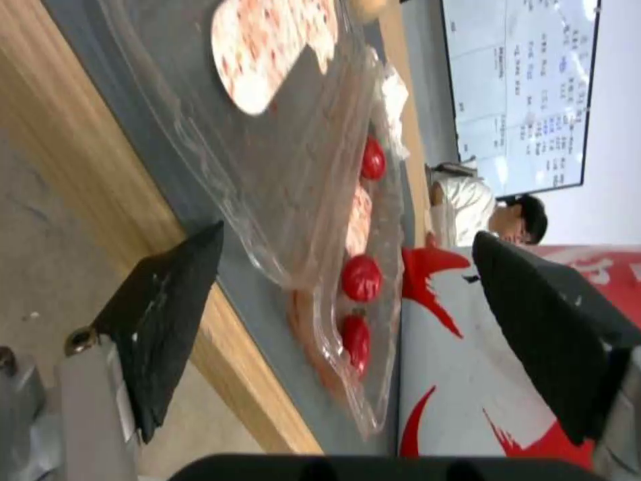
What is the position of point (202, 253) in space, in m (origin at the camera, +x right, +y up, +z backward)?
(-0.038, -0.003, -0.106)

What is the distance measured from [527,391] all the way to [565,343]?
9.22 inches

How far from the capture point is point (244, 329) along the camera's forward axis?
0.134m

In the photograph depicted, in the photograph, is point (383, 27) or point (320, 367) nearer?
point (320, 367)

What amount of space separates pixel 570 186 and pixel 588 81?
68.3 cm

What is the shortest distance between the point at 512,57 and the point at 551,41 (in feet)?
0.797

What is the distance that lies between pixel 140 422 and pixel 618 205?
361.8 cm

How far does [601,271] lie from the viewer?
0.927 feet

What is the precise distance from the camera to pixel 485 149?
10.194ft

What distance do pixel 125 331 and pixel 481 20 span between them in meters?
3.027

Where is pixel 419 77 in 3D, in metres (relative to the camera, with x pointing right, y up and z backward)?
(0.886, 1.102, -2.959)

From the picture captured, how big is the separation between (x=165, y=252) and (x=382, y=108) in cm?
25.4

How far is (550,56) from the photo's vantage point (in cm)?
239.7

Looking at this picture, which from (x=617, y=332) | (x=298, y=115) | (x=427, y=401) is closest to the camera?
(x=617, y=332)

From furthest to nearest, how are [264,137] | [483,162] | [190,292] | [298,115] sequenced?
[483,162] > [298,115] > [264,137] > [190,292]

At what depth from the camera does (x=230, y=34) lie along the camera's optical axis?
0.134 metres

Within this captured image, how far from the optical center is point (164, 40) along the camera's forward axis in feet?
0.353

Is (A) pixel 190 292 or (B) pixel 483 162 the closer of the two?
(A) pixel 190 292

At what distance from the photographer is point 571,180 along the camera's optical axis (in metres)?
2.775

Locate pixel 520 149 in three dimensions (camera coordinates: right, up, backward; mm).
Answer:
(1734, 593, -2838)

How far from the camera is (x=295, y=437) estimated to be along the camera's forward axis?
161 mm

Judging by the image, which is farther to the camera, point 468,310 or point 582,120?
point 582,120

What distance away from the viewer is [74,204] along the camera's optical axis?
0.307 ft
